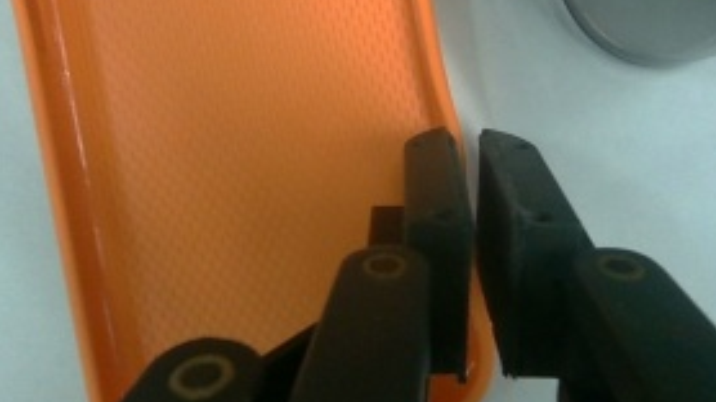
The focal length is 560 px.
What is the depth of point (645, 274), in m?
0.066
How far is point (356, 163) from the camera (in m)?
0.113
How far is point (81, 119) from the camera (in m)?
0.111
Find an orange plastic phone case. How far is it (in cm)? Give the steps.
Location: (238, 86)
Edges: (41, 134), (440, 56)
Size in pixels = sqrt((440 - 41)**2 + (134 - 56)**2) = 407 px
True size ~ 7.8 cm
Depth = focal length * true size / size in pixels = 560 * 7.8 / 407 = 10.7 cm
